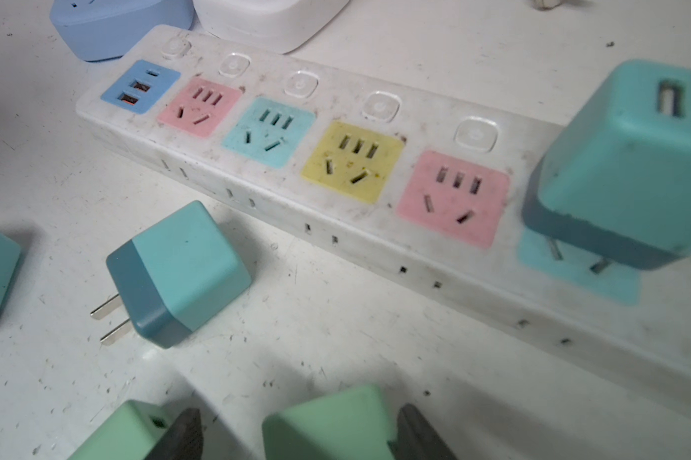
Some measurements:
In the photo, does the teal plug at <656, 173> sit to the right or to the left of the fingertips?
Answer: Right
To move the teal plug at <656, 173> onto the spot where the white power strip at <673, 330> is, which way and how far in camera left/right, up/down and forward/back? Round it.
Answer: Right by 2 centimetres / down by 4 centimetres / forward by 1 centimetre
